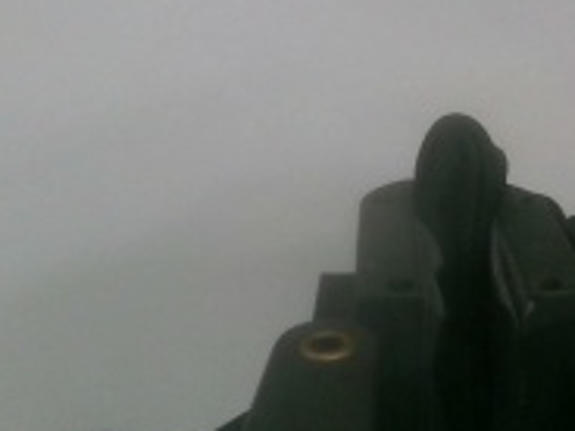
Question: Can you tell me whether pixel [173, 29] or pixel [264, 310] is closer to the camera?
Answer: pixel [264, 310]

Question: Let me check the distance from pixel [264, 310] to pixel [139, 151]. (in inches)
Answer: 2.5in

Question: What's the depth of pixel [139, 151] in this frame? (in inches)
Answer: 8.4in

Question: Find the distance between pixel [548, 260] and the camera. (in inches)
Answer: 3.3in

